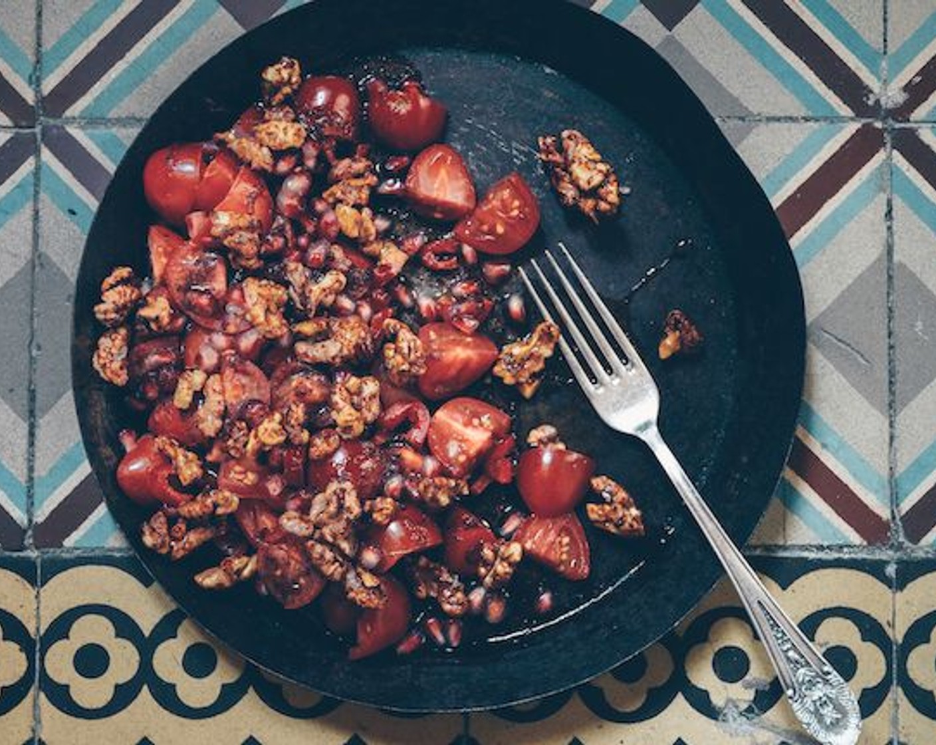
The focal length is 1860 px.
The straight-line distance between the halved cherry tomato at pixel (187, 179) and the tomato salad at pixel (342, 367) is eight centimetres.
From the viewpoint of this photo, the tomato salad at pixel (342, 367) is sixty-three centimetres away.
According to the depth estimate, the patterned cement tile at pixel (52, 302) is sixty-seven centimetres from the camera.
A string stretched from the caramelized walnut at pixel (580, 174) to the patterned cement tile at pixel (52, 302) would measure twenty centimetres.
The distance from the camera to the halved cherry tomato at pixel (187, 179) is sixty-two centimetres.
